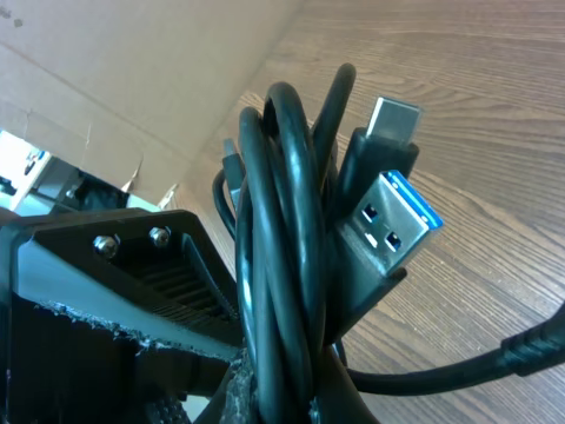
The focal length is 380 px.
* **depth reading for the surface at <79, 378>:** 148 mm.
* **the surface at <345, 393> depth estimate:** 63 mm.
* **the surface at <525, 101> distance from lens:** 435 mm.
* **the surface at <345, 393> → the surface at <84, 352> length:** 122 mm.
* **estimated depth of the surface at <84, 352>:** 147 mm.
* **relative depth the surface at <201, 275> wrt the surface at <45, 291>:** 23 mm.
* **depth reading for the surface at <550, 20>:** 456 mm.
